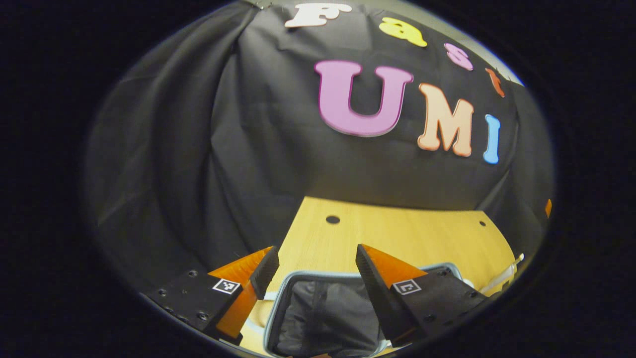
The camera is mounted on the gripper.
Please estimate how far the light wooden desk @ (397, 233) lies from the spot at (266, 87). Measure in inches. 29.3 inches
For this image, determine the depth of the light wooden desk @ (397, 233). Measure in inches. 19.1 inches
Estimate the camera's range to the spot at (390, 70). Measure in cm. 34.3 centimetres
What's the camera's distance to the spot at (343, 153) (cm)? 54.4 centimetres
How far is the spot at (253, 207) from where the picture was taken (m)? 0.679 metres
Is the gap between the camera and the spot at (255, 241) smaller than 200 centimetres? yes
